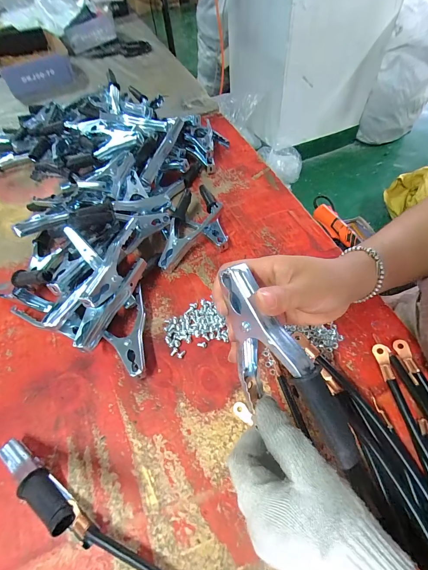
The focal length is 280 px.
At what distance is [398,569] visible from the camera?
6.41 inches

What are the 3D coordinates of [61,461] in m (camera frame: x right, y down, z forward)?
(-0.166, 0.193, 0.302)

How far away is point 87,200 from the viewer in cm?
46.0

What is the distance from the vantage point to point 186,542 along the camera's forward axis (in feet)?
0.849

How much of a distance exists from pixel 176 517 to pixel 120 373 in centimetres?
16.3

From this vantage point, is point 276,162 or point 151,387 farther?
point 276,162

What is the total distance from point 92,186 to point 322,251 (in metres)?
0.385

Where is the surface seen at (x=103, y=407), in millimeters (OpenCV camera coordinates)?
(-133, 146, 330)

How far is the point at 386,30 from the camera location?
143.2 cm

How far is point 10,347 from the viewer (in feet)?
1.256

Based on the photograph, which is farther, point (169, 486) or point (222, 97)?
point (222, 97)

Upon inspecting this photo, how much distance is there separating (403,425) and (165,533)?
0.869 ft

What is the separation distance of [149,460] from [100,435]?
0.065m

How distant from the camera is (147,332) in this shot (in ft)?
1.232

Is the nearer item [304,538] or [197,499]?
[304,538]

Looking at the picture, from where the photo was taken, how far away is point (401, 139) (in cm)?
191.7

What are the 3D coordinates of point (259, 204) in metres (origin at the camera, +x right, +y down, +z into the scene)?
(0.084, -0.147, 0.501)

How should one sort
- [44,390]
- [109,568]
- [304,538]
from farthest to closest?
[44,390], [109,568], [304,538]

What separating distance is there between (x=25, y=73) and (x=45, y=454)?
103.9cm

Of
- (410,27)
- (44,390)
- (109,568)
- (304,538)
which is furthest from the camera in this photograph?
(410,27)

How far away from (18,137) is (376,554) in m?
0.844

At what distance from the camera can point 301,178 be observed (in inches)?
72.23

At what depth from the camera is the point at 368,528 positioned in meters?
0.173
